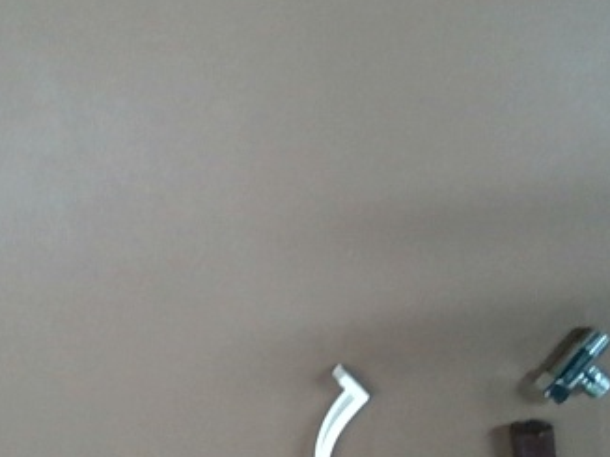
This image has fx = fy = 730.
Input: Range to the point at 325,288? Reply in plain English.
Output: The point at 325,288 has a depth from the camera of 20.6 in.
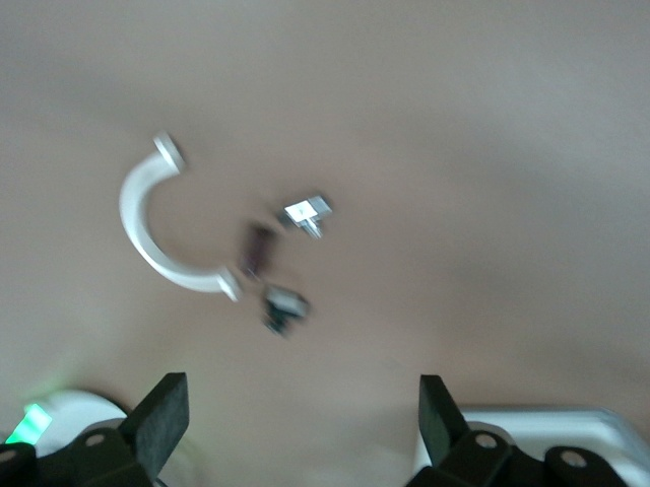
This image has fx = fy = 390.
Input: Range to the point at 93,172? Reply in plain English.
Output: The point at 93,172 has a depth from the camera of 17.7 in.
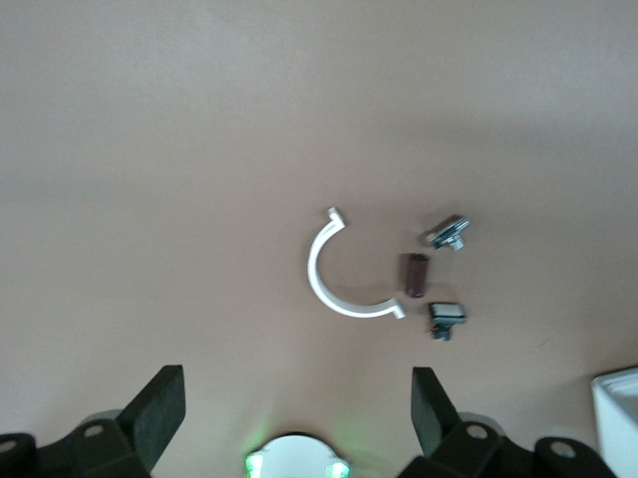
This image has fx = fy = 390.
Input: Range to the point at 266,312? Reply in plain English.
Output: The point at 266,312 has a depth from the camera of 24.4 in.
